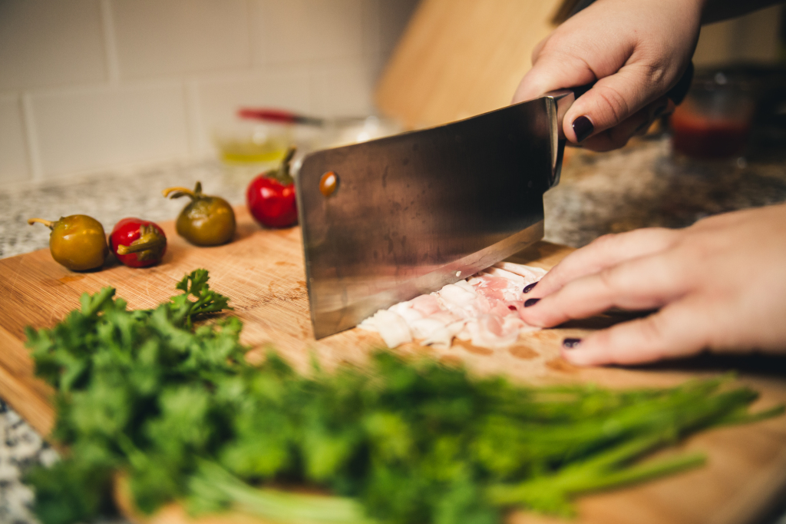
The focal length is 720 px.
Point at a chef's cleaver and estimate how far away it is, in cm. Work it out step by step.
Pixel: (423, 207)
Endpoints: (307, 271), (574, 97)
Size in the image = √((574 - 307)² + (271 - 97)²) = 319 px
Physical size ≈ 17.9 cm
Distance from the camera = focal length × physical size / size in the image = 720 × 17.9 / 319 = 40.4 cm
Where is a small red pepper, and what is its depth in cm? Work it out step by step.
Pixel: (273, 196)
Endpoints: (268, 227), (290, 147)
Size in the image = √((290 - 268)² + (227 - 147)²) = 83 px
Physical size ≈ 5.9 cm
Distance from the camera = focal length × physical size / size in the image = 720 × 5.9 / 83 = 51.2 cm
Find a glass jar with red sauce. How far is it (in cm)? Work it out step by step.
Pixel: (713, 118)
Endpoints: (686, 154), (741, 80)
Size in the image = √((741 - 686)² + (154 - 80)²) = 92 px
Physical size ≈ 8.4 cm
Distance from the camera = focal length × physical size / size in the image = 720 × 8.4 / 92 = 65.7 cm
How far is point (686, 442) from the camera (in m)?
0.31
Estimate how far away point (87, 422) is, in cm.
27.8
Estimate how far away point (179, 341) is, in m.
0.34
